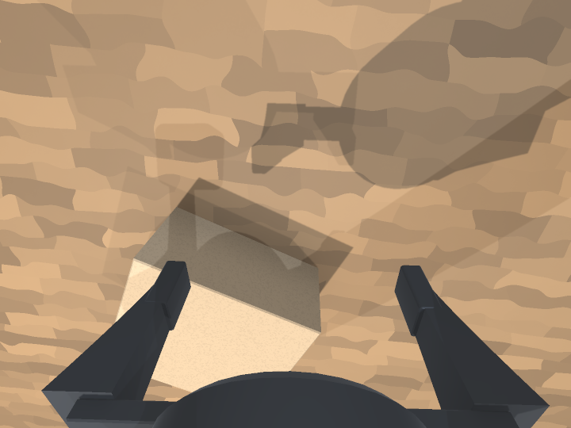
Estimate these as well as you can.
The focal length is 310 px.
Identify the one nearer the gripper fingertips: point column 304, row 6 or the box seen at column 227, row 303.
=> the box seen at column 227, row 303
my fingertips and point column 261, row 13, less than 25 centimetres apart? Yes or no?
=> yes
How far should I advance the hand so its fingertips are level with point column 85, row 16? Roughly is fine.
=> approx. 9 centimetres
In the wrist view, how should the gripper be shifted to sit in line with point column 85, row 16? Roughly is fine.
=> 11 centimetres left and 10 centimetres up
